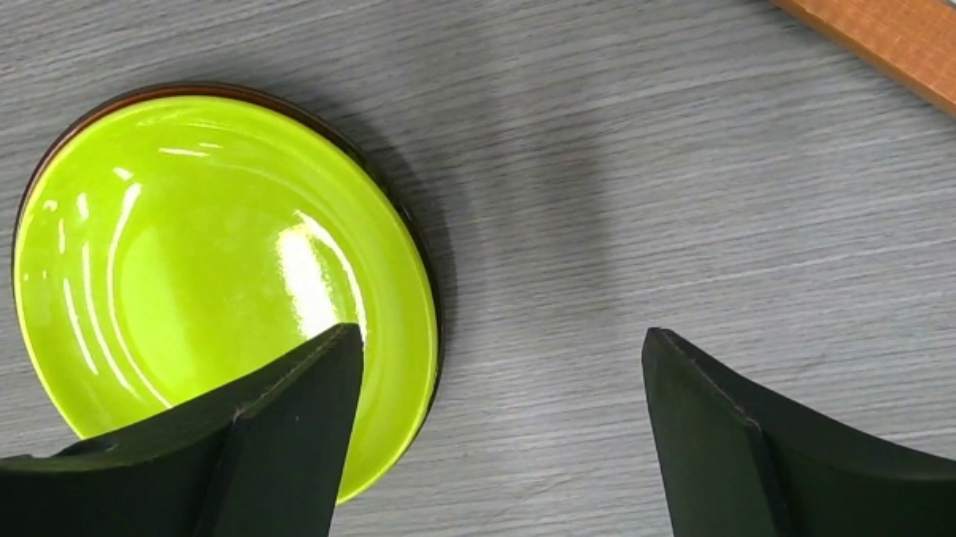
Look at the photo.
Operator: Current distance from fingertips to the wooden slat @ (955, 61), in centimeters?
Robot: 14.2 cm, roughly.
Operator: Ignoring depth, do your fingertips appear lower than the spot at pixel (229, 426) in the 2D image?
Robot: Nope.
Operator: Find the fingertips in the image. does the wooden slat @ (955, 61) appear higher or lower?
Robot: The wooden slat @ (955, 61) is higher in the image.
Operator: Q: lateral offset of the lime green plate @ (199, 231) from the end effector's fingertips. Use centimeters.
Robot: 10.6 cm to the left to line up with the lime green plate @ (199, 231).
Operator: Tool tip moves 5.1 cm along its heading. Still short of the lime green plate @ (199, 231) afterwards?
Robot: yep
